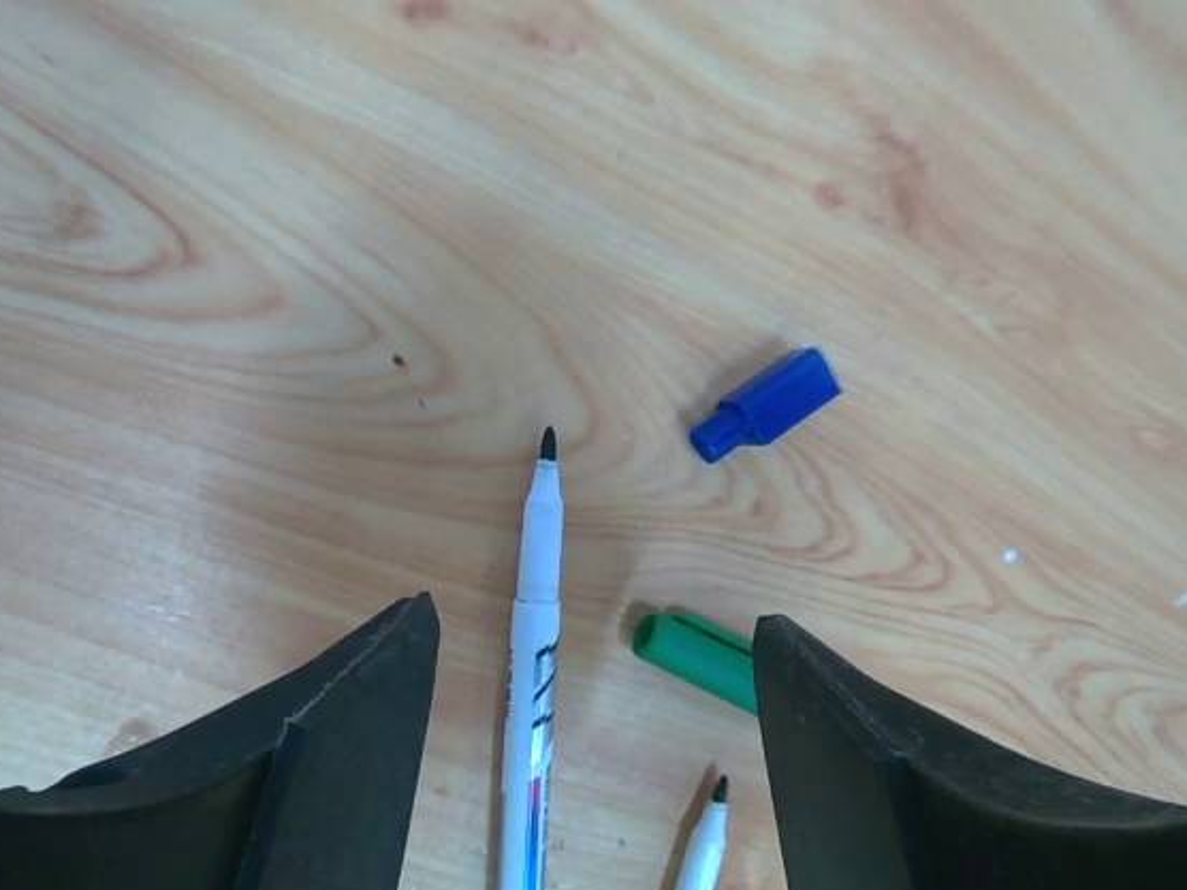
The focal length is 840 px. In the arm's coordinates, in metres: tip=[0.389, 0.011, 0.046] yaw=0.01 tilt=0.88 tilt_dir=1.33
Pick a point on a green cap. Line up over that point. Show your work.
Green cap: at (707, 656)
Where the gripper would land: (557, 604)
Gap right in the image ~ 0.034 m
Gap up in the image ~ -0.012 m
Image right, in the arm's axes = (cos(yaw), sin(yaw)) = (cos(0.01), sin(0.01)) = (1.000, 0.010)
Image up, in the arm's axes = (-sin(yaw), cos(yaw)) = (-0.010, 1.000)
Move = gap right * image right + gap up * image up = 0.034 * (1.000, 0.010) + (-0.012) * (-0.010, 1.000) = (0.034, -0.012) m
Target = tip + move = (0.389, 0.011) + (0.034, -0.012) = (0.423, -0.001) m
Length of the move = sqrt(0.034**2 + (-0.012)**2) = 0.036 m
Already lined up (within 0.02 m)? 0.036 >= 0.02, so no
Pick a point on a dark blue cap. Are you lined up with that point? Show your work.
Dark blue cap: at (769, 404)
Where the gripper would land: (557, 604)
Gap right in the image ~ 0.044 m
Gap up in the image ~ 0.043 m
Image right, in the arm's axes = (cos(yaw), sin(yaw)) = (cos(0.01), sin(0.01)) = (1.000, 0.010)
Image up, in the arm's axes = (-sin(yaw), cos(yaw)) = (-0.010, 1.000)
Move = gap right * image right + gap up * image up = 0.044 * (1.000, 0.010) + 0.043 * (-0.010, 1.000) = (0.044, 0.043) m
Target = tip + move = (0.389, 0.011) + (0.044, 0.043) = (0.433, 0.054) m
Length of the move = sqrt(0.044**2 + 0.043**2) = 0.062 m
Lined up (within 0.02 m)? 0.062 >= 0.02, so no
